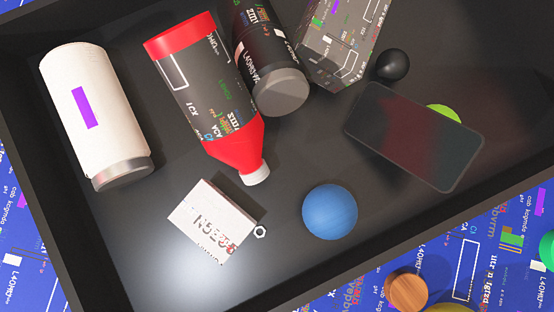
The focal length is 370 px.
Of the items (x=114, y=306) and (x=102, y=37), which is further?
(x=102, y=37)

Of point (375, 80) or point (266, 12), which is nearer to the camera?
point (266, 12)

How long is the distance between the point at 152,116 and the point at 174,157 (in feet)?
0.186

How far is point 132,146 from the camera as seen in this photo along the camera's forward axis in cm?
39.1

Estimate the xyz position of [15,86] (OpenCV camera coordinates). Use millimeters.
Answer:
(-298, -79, 428)

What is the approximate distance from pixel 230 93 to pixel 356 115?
17.9 centimetres

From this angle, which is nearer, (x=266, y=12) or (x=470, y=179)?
(x=266, y=12)

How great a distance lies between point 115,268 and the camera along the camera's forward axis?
0.432m

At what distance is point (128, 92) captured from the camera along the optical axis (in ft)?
1.498

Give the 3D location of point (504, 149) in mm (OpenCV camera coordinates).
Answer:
(282, -8, 463)

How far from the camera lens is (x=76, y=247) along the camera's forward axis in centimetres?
39.6

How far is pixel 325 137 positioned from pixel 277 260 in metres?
0.157

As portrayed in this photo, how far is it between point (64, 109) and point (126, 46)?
0.398 ft

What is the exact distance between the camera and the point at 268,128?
1.500 feet

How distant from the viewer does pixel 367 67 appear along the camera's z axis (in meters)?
0.470

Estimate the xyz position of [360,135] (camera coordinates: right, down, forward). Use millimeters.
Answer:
(98, -24, 439)

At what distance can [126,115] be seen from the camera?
15.84 inches

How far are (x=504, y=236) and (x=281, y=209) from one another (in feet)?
0.894

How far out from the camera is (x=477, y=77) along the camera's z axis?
47.3 cm

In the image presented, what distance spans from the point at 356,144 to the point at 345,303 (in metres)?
0.188

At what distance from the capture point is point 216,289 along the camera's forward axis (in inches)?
17.06
